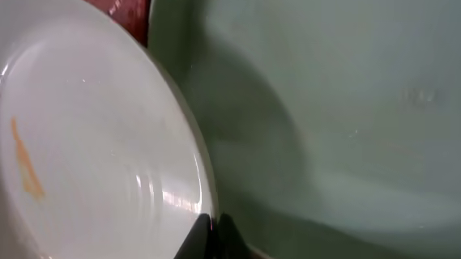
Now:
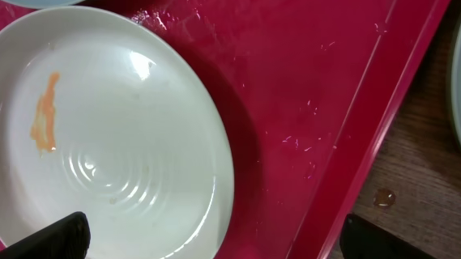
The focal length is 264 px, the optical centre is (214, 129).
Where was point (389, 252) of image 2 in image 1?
on the gripper
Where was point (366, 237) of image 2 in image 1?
on the gripper
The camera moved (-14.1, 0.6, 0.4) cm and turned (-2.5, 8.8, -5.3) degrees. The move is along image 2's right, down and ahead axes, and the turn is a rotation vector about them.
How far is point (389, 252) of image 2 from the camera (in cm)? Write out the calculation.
Match in image 1: it moves with the camera, so can't triangulate
Depth ≈ 6.9 cm
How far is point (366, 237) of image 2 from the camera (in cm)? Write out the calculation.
Match in image 1: it moves with the camera, so can't triangulate
Depth ≈ 8.0 cm
